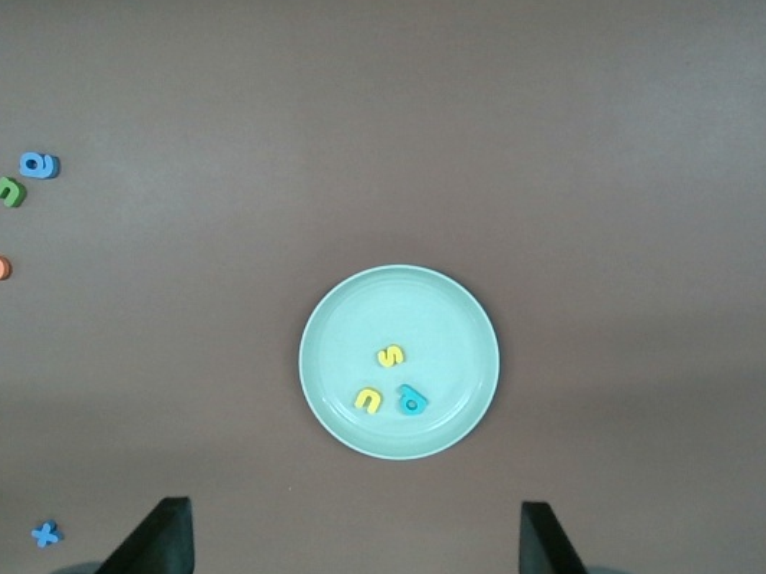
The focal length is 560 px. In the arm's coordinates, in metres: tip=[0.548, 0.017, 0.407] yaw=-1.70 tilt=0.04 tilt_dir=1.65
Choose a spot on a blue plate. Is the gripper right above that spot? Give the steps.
Blue plate: pixel (415, 310)
Spot straight below the gripper: (398, 321)
Error right in the picture ≈ 0.018 m
Error up in the picture ≈ 0.011 m
Picture right, in the arm's axes = (cos(yaw), sin(yaw)) = (cos(-1.70), sin(-1.70)) = (-0.129, -0.992)
Picture up, in the arm's axes = (-sin(yaw), cos(yaw)) = (0.992, -0.129)
Move = error right · picture right + error up · picture up = 0.018 · (-0.129, -0.992) + 0.011 · (0.992, -0.129) = (0.009, -0.019) m
New position = tip + move = (0.548, 0.017) + (0.009, -0.019) = (0.557, -0.002) m
Distance to move = √(0.009² + (-0.019)²) = 0.021 m
Lined up (within 0.02 m)? 0.021 ≥ 0.02, so no
